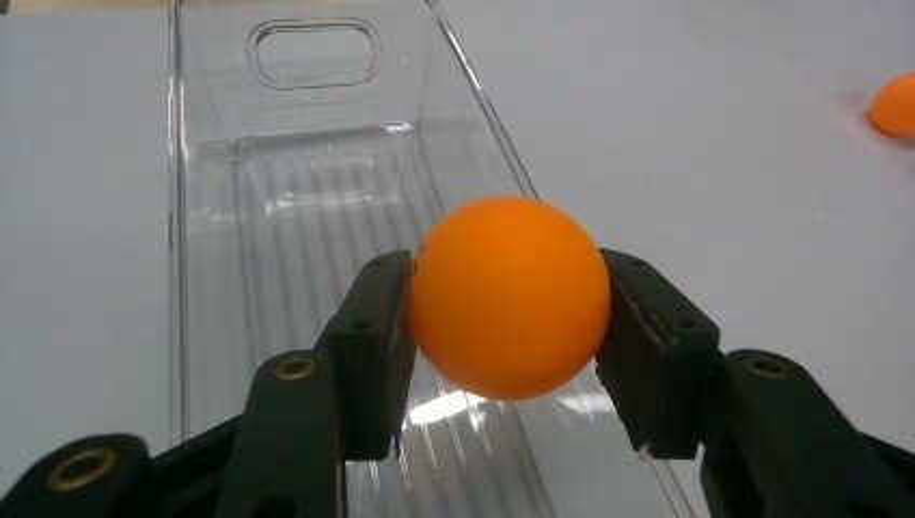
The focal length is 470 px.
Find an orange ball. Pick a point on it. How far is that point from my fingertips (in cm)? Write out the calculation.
Where the fingertips would meet: pixel (497, 290), depth ≈ 11.4 cm
Orange ball: pixel (525, 342), depth ≈ 7.7 cm
Forward = object depth − fingertip depth = 7.7 − 11.4 = -3.7 cm
Right of the fingertips ≈ 0.1 cm
Down from the fingertips ≈ 0.6 cm
Straight-line distance = √(forward² + right² + down²) = √((-3.7)² + 0.1² + 0.6²) = 3.7 cm
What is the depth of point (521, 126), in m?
0.268
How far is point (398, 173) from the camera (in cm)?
23.6
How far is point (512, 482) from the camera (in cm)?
16.7
